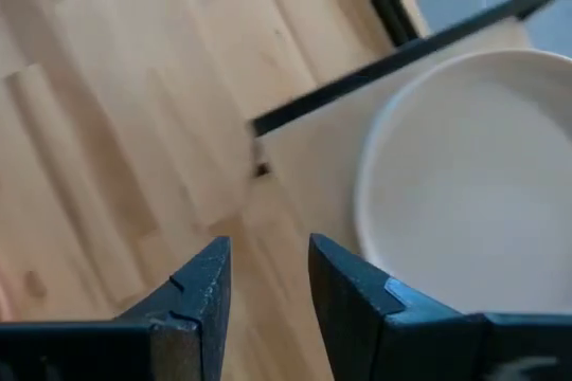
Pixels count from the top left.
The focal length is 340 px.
Side of the cream plate at (467, 181) with respect to the end effector: left or right?
Answer: Right
How far is it, along the gripper's heading, from the fingertips to the cream plate at (467, 181) in centimetres?
Answer: About 11.9 cm
